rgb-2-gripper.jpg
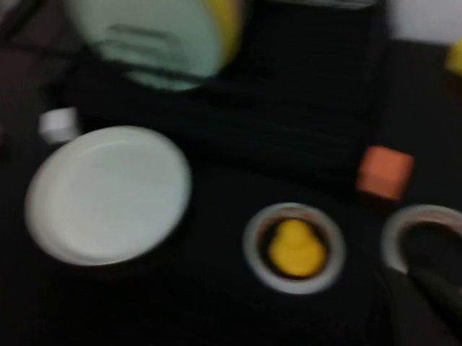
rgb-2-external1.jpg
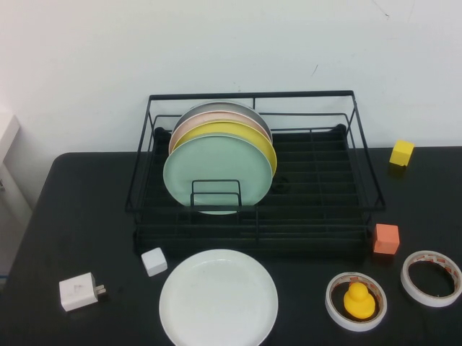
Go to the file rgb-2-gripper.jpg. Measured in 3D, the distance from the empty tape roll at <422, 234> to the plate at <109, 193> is 0.35 metres.
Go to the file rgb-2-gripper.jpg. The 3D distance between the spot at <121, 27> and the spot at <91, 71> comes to 0.09 metres.
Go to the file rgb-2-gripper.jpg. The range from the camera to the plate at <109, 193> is 0.53 metres.
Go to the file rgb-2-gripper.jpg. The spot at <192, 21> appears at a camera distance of 0.52 metres.
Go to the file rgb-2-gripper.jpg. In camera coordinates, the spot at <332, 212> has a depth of 0.47 metres.
